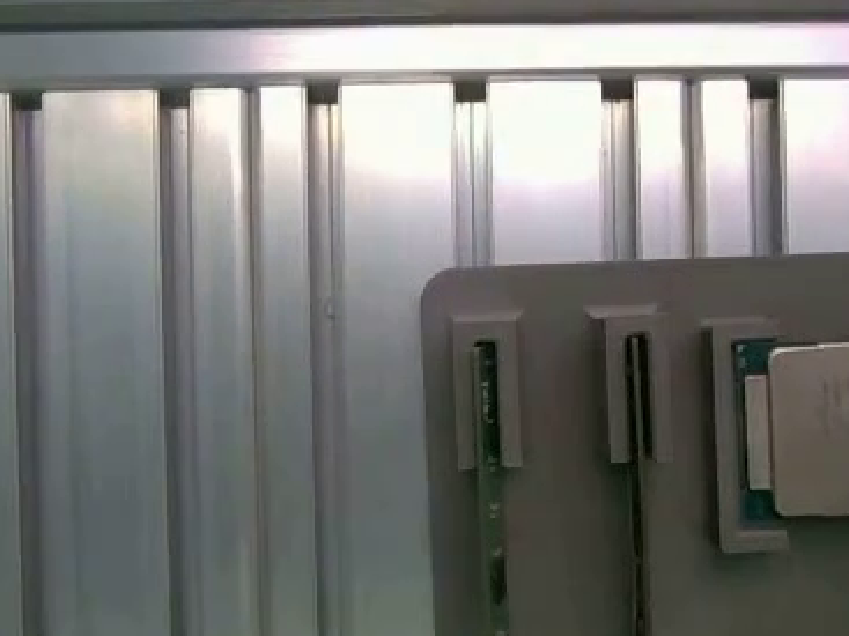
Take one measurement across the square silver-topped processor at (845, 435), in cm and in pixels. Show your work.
Actual span ~ 4.2 cm
Edges: (842, 345), (848, 514)
Span in pixels = sqrt((848 - 842)**2 + (514 - 345)**2) = 169 px
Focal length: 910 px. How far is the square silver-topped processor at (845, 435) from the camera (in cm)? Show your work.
Distance = focal length * actual span / span in pixels = 910 * 4.2 / 169 = 22.6 cm
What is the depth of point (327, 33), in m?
0.245
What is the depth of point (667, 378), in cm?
21.6
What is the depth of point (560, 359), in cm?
23.8
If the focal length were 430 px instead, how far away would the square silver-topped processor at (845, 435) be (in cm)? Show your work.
Distance = focal length * actual span / span in pixels = 430 * 4.2 / 169 = 10.7 cm
